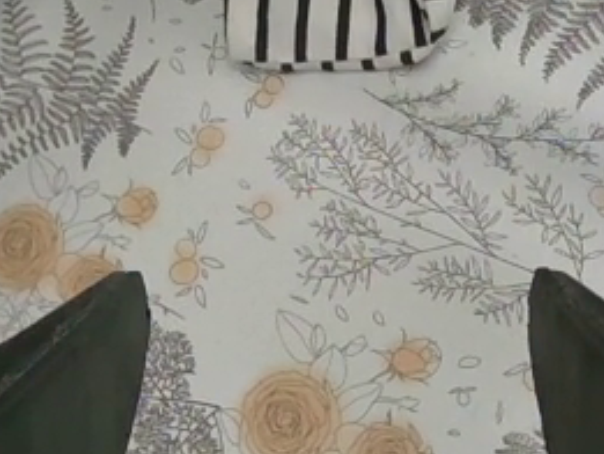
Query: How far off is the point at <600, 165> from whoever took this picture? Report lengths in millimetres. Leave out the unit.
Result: 363
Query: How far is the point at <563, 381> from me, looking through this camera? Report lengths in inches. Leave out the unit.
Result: 5.0
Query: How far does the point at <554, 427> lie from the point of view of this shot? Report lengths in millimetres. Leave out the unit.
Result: 132
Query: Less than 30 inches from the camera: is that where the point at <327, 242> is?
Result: yes
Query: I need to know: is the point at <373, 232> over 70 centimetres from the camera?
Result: no
